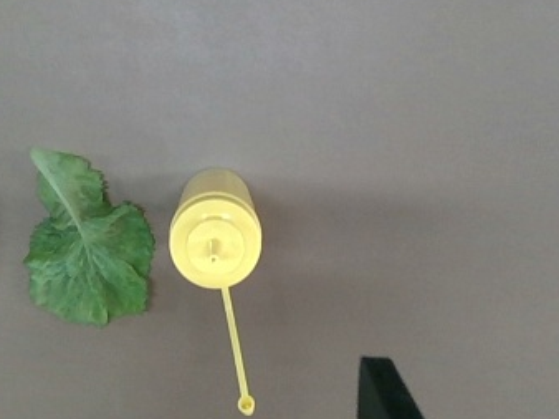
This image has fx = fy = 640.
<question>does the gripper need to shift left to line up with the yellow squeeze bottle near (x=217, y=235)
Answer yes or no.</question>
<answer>no</answer>
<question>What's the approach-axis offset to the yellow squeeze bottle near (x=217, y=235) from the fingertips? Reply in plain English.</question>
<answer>About 24.5 cm, forward only.</answer>
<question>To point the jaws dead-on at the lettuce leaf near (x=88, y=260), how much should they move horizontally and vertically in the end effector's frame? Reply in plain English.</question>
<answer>The sideways and vertical offset from the gripper's axis to the lettuce leaf near (x=88, y=260) is 10.2 cm left and 9.5 cm down.</answer>
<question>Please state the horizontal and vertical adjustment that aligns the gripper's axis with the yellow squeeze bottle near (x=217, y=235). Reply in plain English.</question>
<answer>It's 1.2 cm right and 3.0 cm down in the gripper's frame.</answer>
